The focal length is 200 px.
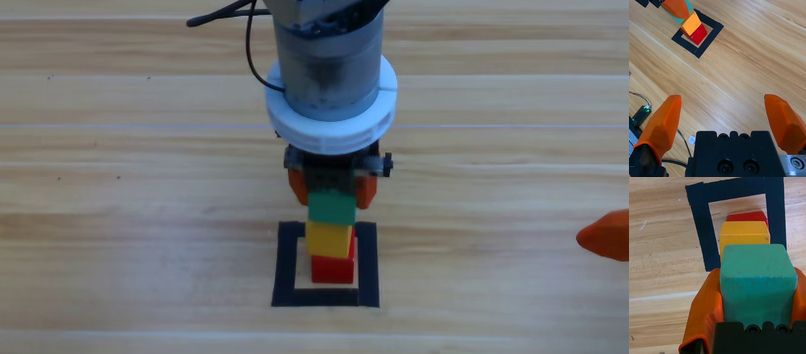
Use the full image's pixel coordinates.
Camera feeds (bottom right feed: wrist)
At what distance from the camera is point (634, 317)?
306mm

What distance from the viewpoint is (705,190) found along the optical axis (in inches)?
8.48

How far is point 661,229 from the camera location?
0.240 metres

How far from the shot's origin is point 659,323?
306 mm

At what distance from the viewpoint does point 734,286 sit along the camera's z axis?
0.360 feet

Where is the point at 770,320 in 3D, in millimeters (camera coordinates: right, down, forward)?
(31, 33, 117)

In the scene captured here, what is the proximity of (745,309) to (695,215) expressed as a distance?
14.5 cm

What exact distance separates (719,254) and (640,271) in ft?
0.340

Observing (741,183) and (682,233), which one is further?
(682,233)

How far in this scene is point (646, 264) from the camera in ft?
0.866

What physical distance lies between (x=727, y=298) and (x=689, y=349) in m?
0.036

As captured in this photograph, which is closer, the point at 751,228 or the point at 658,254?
the point at 751,228

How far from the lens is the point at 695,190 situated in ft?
0.710

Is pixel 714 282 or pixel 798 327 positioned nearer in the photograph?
pixel 798 327

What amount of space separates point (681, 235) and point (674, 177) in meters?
0.062

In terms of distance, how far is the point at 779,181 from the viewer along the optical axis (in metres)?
0.202

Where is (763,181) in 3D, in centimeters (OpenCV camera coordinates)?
(4.8, -8.7, 20.4)
